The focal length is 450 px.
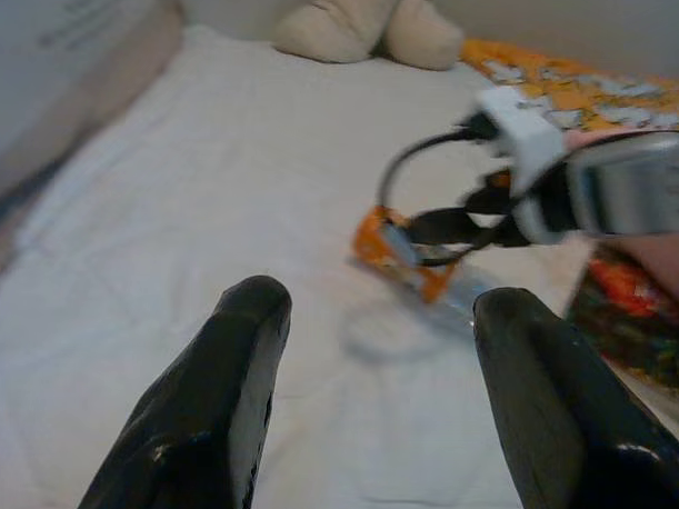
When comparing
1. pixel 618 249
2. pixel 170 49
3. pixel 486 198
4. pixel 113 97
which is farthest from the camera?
pixel 170 49

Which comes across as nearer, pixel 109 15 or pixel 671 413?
pixel 671 413

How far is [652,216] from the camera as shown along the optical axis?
9.22 inches

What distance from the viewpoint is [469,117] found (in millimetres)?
303

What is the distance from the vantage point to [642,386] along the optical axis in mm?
372

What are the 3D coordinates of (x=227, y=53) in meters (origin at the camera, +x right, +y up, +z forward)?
(-0.236, 0.422, 0.944)

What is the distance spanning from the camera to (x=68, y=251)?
0.40 m

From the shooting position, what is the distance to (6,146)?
1.329 feet

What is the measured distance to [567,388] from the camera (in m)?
0.07

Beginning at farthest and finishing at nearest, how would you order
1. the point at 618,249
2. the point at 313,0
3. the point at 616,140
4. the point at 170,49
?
the point at 313,0
the point at 170,49
the point at 618,249
the point at 616,140

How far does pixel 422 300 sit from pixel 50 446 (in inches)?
11.68

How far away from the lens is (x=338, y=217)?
0.51 metres

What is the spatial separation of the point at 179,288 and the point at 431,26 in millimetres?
933

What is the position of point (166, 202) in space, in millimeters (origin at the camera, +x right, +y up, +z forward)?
(-185, 55, 482)

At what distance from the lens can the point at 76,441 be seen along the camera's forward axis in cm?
27.7

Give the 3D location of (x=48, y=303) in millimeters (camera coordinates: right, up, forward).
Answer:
(-226, -38, 350)

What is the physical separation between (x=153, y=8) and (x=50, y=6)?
43.3 centimetres

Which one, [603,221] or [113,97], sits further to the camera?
[113,97]

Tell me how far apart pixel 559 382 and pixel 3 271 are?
43.1cm

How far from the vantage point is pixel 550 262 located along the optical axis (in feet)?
1.61

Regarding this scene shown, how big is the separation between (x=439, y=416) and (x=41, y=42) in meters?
0.56

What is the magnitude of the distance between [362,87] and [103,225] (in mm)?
601

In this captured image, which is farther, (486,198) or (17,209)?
(17,209)
